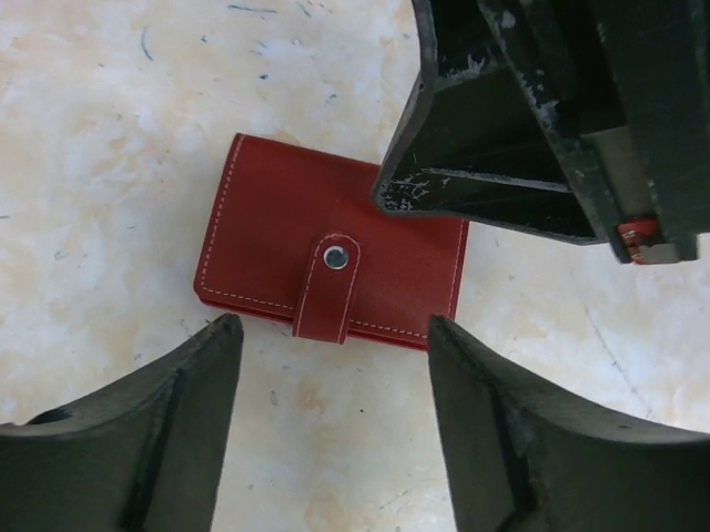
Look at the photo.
width of the red card holder? [inches] No need to be exact. Tell me briefly. Answer: Roughly 4 inches.
Quick one: depth of the red card holder? [inches] No need to be exact. Tell me briefly. Answer: 7 inches.
